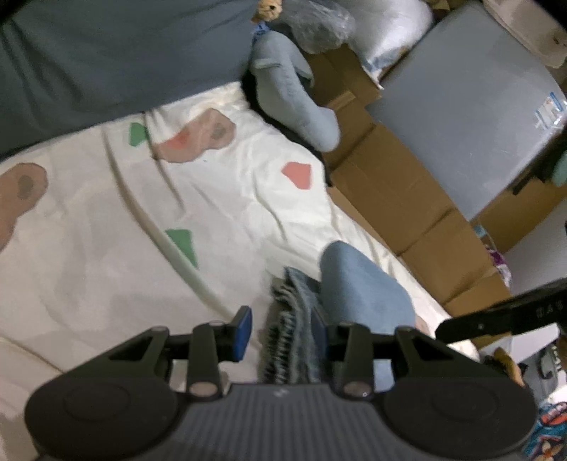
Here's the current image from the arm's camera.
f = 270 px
Give an estimate of the distance between the pale blue soft toy at pixel 291,96 and the flat grey panel at pixel 468,117.
around 46.1 cm
So how far away from us is the spot at pixel 383,206 in this picture?
around 63.8 cm
Which is nearer in depth, the spot at pixel 109,315 or the jeans at pixel 298,326?
the spot at pixel 109,315
How far away does the pale blue soft toy at pixel 291,96 sit from the point where this was shot?
around 40.3 cm
